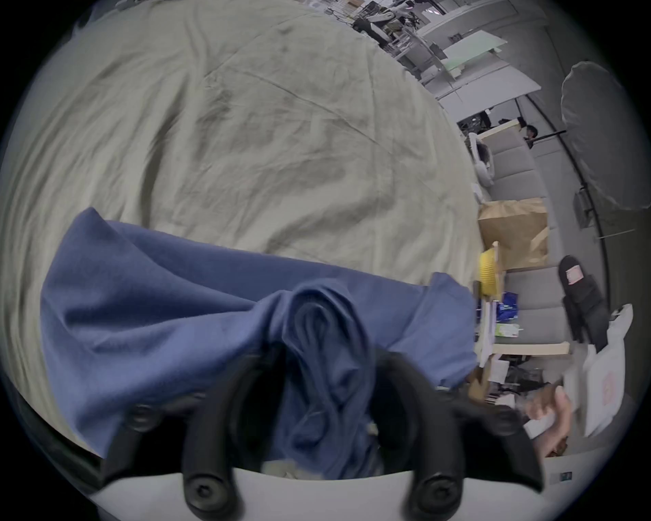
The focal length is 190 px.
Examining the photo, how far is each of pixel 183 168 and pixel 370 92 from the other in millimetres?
320

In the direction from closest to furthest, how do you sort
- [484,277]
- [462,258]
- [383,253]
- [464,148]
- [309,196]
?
[309,196], [383,253], [462,258], [484,277], [464,148]

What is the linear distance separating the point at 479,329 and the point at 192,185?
64.4cm

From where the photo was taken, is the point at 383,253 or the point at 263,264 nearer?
the point at 263,264

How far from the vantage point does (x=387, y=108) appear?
264 millimetres

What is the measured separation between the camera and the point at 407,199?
23.5cm

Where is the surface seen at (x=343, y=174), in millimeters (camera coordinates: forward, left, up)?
(174, -17, 83)

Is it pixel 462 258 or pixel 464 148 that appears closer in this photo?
pixel 462 258

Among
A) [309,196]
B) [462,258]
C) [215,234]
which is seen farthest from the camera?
[462,258]

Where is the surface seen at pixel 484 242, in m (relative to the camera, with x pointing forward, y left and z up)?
(0.509, -0.536, 0.063)

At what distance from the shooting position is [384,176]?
213 mm

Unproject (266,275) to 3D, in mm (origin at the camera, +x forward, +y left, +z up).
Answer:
(121, 38, -9)

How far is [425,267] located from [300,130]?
221 millimetres

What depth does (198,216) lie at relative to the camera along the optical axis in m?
0.102

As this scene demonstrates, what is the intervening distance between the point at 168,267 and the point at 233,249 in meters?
0.042

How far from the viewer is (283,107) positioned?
145mm

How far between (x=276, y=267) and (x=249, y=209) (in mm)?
44

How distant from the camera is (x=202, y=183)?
0.104 m

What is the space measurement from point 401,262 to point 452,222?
0.226 m

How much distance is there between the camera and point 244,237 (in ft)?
0.385

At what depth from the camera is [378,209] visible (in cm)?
19.5

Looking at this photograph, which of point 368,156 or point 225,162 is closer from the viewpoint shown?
point 225,162

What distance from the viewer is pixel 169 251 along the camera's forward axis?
0.087m
